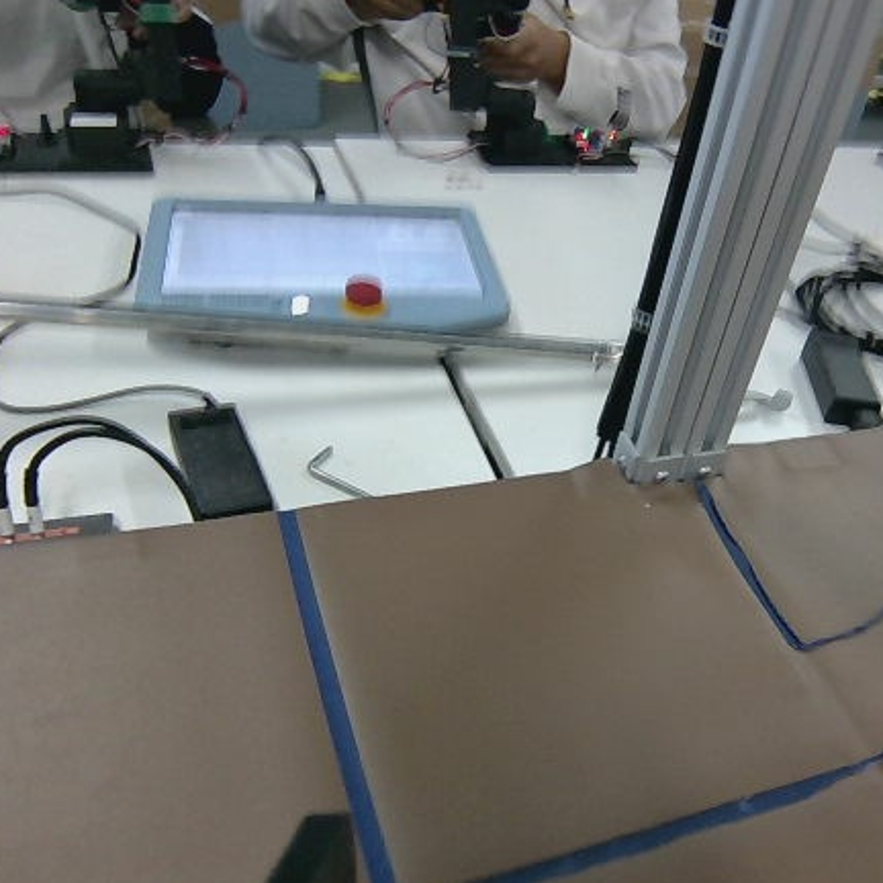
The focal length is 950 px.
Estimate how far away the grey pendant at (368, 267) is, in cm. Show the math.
Actual size: about 29.5 cm
Edges: (141, 261), (500, 272)
Apparent size = sqrt((500 - 141)^2 + (272 - 261)^2) = 359 px
Depth = focal length * actual size / apparent size = 950 * 29.5 / 359 = 78.1 cm
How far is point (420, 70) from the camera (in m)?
1.201
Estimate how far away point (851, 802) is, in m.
0.452
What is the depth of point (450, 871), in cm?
39.2
